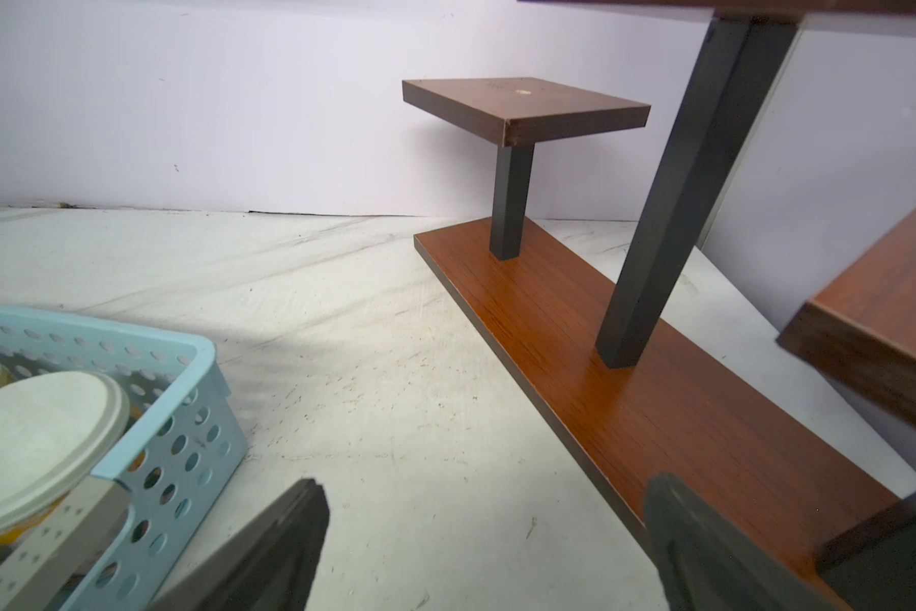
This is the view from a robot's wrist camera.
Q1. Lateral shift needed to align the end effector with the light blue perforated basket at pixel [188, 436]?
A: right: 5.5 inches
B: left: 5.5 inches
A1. B

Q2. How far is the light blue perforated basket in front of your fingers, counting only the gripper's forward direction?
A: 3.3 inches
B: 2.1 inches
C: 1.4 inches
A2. B

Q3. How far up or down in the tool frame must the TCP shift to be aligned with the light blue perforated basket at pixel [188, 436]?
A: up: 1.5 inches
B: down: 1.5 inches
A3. B

